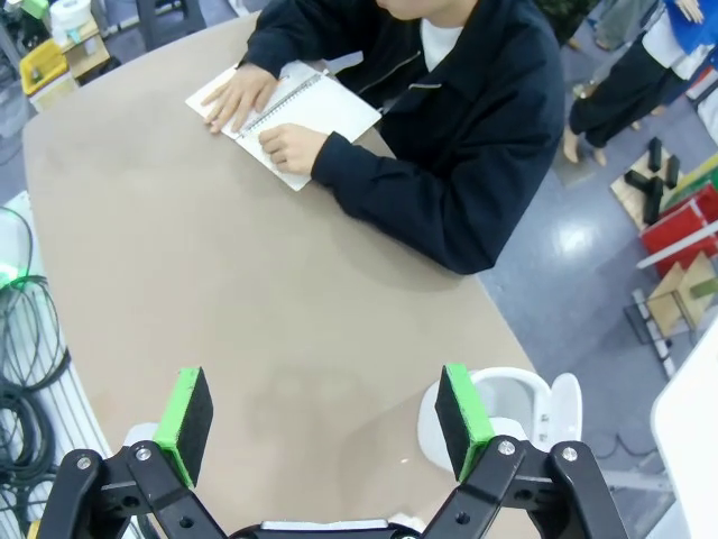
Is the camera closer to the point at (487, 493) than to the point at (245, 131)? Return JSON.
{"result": true}
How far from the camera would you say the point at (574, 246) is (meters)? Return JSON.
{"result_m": 1.68}
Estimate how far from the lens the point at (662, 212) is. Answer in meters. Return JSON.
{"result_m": 1.82}
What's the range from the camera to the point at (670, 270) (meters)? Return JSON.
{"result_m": 1.62}
